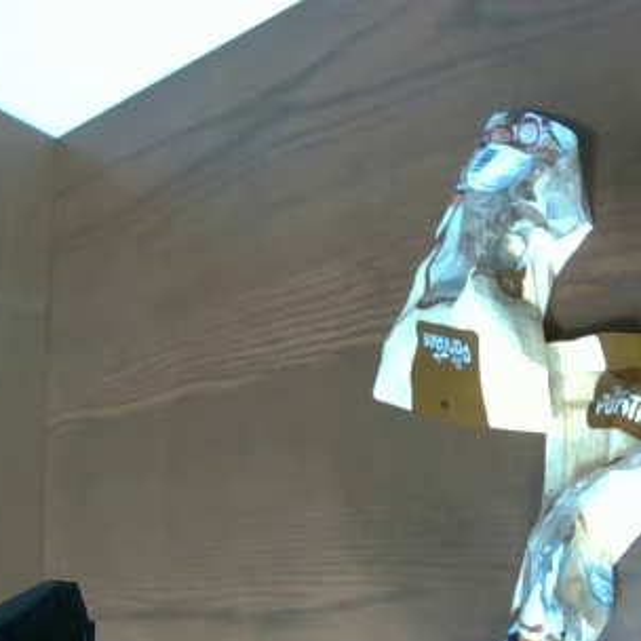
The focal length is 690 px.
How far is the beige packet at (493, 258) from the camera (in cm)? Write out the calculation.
Physical span ≈ 21.9 cm
Edge pixels: (457, 420), (526, 113)
Span in the image = √((526 - 457)² + (420 - 113)²) = 315 px
Distance = focal length · physical span / span in the image = 690 · 21.9 / 315 = 48.0 cm
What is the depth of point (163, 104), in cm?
70.9
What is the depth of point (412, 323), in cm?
48.6
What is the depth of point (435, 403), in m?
0.473
